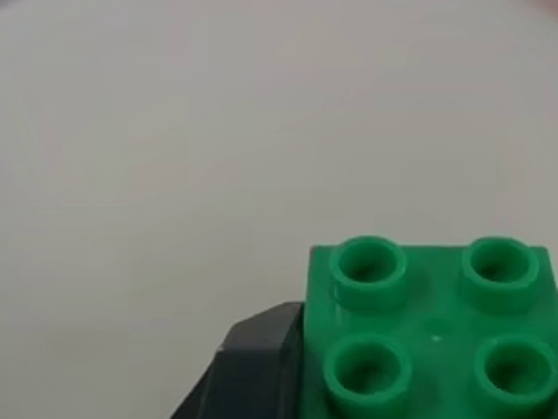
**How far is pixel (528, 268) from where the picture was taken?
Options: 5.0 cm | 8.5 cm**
8.5 cm

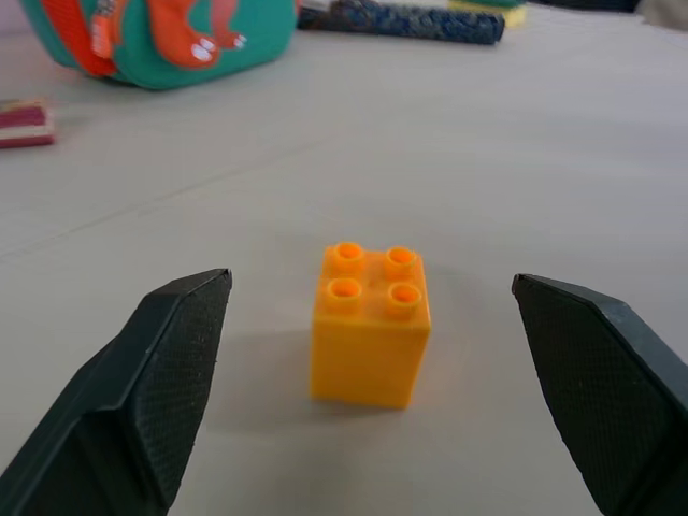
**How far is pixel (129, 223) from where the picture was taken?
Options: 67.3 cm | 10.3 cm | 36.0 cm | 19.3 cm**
19.3 cm

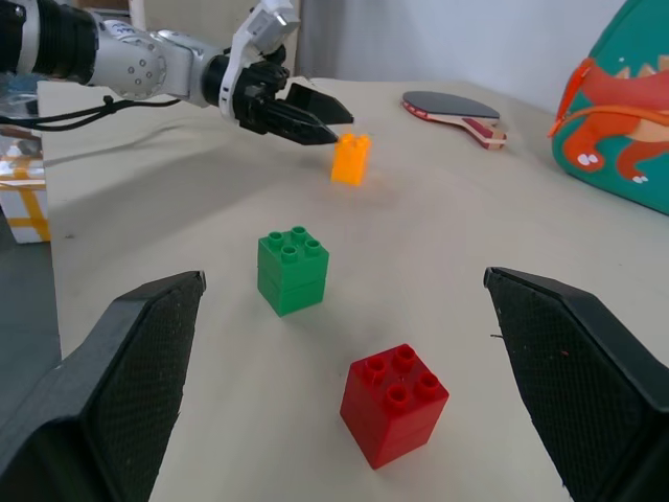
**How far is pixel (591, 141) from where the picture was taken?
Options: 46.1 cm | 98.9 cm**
46.1 cm

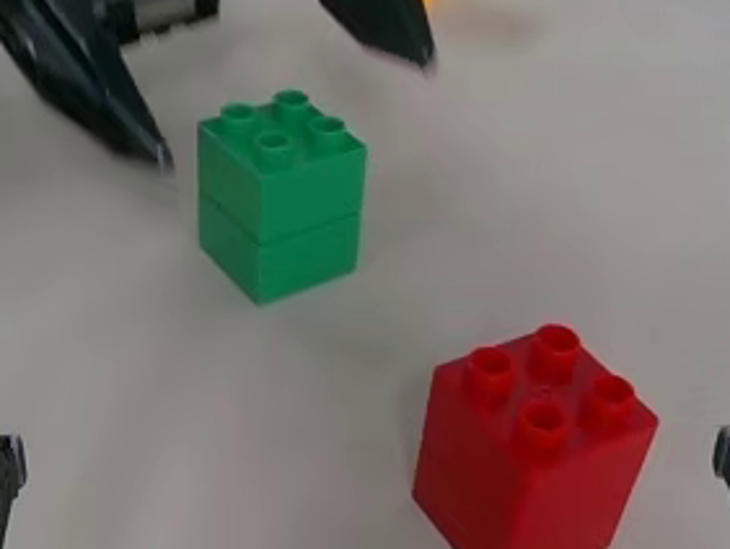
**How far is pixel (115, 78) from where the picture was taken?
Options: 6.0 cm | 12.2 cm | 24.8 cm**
24.8 cm

